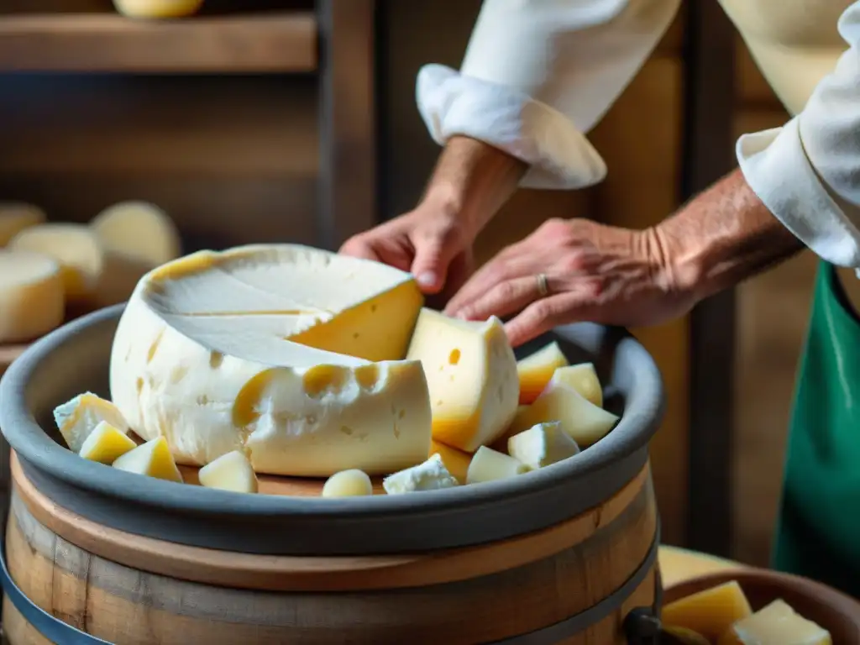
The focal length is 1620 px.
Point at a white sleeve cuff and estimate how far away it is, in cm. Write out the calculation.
Location: (508, 127)
Edges: (417, 81), (605, 176)
Size in pixels = √((605 - 417)² + (176 - 81)²) = 211 px
Real size ≈ 16.0 cm
Depth = focal length × real size / size in pixels = 1620 × 16.0 / 211 = 122.8 cm
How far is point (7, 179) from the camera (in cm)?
161.6
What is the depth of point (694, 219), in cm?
112.4
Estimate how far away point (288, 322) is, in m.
0.955
